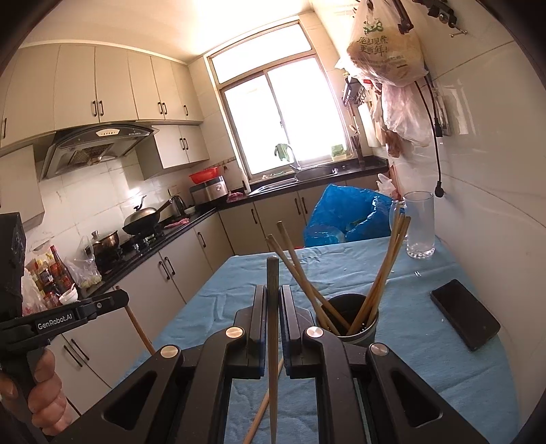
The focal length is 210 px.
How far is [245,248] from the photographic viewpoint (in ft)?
6.201

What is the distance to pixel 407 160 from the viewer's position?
815mm

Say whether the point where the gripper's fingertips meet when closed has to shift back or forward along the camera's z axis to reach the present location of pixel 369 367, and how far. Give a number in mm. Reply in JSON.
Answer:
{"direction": "back", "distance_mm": 74}

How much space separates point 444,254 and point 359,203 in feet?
1.557

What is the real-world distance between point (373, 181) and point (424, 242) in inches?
42.41

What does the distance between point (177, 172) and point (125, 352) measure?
186.9 centimetres

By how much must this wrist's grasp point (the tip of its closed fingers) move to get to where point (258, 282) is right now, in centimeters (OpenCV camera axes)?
(-3.0, 8.8, 43.7)

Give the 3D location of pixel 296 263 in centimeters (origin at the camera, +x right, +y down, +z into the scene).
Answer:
(3.3, 3.1, 24.7)

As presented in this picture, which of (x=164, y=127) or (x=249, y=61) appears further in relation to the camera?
(x=249, y=61)

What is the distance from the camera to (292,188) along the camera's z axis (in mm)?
1534

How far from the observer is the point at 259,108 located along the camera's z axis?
6.325 ft

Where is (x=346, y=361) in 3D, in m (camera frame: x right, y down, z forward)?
(0.026, 0.041, 0.057)

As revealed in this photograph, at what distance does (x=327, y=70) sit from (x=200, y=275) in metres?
2.181

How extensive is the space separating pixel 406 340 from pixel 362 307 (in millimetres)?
121

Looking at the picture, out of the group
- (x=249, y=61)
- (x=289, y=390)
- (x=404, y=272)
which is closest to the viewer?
(x=289, y=390)

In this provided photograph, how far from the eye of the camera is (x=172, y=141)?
5.437 feet

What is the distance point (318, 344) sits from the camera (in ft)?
0.227

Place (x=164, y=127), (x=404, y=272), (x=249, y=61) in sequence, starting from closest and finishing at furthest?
(x=404, y=272) < (x=164, y=127) < (x=249, y=61)

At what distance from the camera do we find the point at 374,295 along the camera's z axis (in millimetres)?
230

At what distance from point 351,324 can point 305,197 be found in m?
1.345

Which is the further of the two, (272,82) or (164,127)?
(272,82)

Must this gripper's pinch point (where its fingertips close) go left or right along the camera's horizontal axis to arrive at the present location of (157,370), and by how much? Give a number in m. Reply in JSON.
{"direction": "left", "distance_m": 0.037}

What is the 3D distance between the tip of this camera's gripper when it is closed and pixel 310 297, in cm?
13.5

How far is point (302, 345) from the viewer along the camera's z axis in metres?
0.072

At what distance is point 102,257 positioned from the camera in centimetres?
94.5

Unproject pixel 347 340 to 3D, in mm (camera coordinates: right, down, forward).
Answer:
(89, 117, 206)

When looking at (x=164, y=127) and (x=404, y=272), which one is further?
(x=164, y=127)
